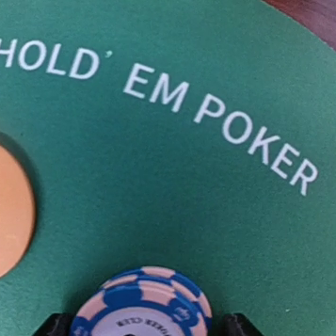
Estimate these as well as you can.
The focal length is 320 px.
the chips at 141,334 separation from fingertips:
1.3 centimeters
